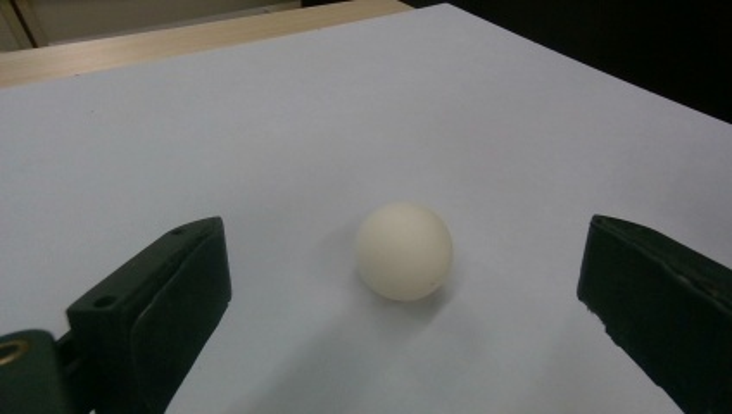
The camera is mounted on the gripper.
### Before I do anything, I need to know how wide the ball is. (in mm) Tell me briefly.
38 mm, roughly.

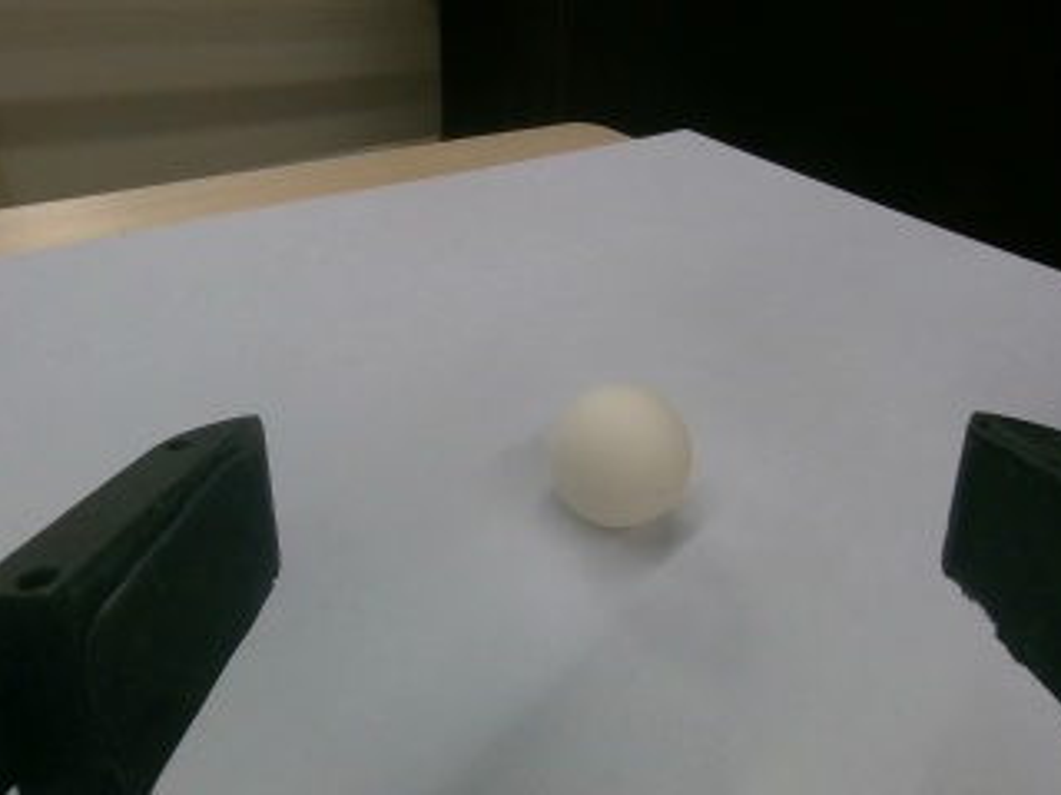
### Before I do anything, I need to know how wide the egg is. (in mm) Tell me briefly.
38 mm, roughly.

